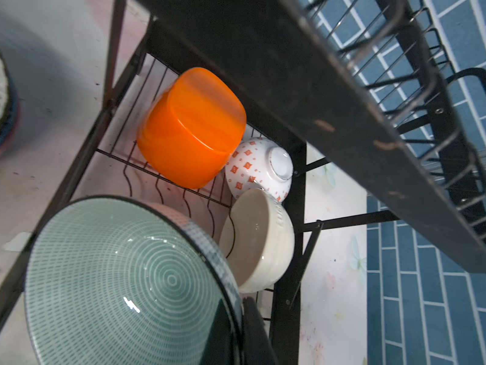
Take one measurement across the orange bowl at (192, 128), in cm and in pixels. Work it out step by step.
Real span ≈ 12.0 cm
Edges: (157, 170), (229, 88)
Span in the image = sqrt((229 - 157)^2 + (170 - 88)^2) = 109 px
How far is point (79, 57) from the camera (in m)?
0.246
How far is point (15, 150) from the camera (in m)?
0.195
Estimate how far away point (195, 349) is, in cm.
11.8
